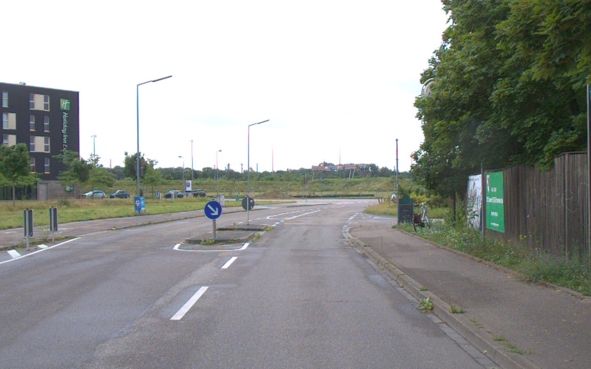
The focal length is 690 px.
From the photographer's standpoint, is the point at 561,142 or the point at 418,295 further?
the point at 561,142

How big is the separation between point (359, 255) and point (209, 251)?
419 centimetres

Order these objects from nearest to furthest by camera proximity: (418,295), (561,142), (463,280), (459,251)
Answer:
(418,295) → (463,280) → (561,142) → (459,251)

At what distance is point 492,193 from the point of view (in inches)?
755

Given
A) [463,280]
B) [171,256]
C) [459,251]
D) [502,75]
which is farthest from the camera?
[171,256]

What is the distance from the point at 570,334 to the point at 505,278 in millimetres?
4655

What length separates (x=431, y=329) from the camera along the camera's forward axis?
26.4 ft

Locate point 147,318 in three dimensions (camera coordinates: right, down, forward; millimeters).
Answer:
(-1841, 1583, 8609)

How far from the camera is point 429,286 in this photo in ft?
35.2

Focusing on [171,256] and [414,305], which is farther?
[171,256]

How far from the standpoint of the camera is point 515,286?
35.0 feet

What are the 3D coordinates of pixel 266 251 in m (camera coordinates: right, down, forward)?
(-0.83, 1.81, 19.51)

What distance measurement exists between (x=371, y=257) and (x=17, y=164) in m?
48.2

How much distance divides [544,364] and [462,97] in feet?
31.2

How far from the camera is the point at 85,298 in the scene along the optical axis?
10.5 m

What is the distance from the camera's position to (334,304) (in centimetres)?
989

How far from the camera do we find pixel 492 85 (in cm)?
1409

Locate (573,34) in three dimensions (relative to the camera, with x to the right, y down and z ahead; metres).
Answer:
(2.44, -1.25, 6.06)

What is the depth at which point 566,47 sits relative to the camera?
6291 millimetres

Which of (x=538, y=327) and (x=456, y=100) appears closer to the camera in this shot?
(x=538, y=327)

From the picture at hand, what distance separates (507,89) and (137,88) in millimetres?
36035

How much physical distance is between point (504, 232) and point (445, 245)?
5.06 feet

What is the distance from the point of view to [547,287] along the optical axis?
411 inches
